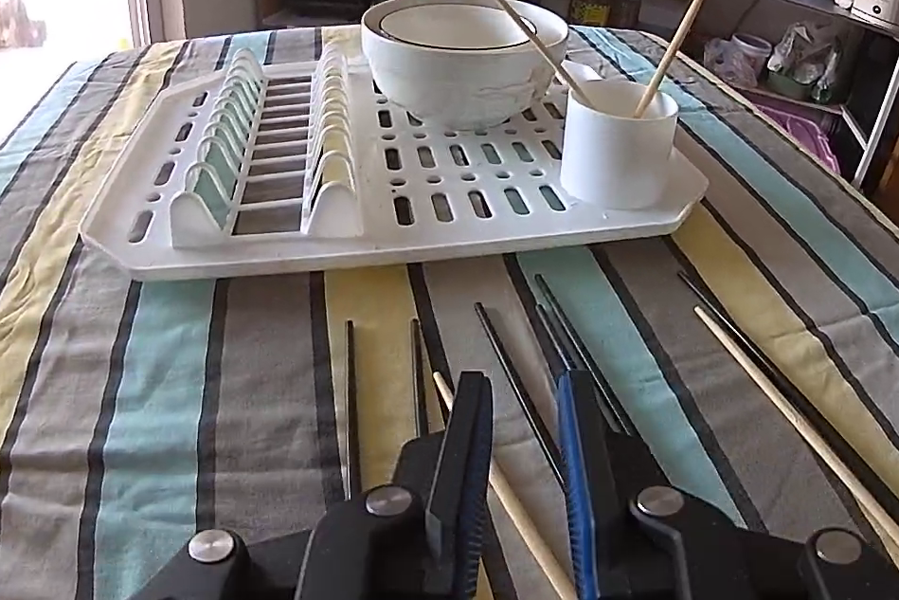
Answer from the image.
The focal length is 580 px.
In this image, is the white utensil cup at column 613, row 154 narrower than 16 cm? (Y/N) Y
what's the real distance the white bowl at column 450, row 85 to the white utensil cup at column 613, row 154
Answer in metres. 0.120 m
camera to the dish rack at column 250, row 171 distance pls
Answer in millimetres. 352 mm
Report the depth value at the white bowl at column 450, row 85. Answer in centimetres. 37.1 cm
